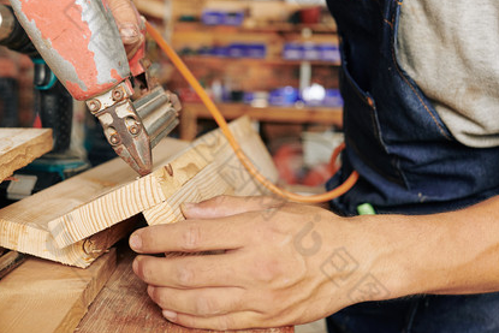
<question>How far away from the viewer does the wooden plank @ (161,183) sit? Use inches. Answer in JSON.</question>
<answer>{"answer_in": 20.8}</answer>
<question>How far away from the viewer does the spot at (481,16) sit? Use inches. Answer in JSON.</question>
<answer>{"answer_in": 23.9}</answer>
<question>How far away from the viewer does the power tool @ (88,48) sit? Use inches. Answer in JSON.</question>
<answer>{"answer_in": 22.0}</answer>
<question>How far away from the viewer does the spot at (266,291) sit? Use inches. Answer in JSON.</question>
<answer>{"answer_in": 19.2}</answer>
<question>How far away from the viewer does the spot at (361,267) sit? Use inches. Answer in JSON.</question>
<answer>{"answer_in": 19.3}</answer>
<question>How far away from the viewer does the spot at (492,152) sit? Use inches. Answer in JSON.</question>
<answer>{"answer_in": 26.7}</answer>
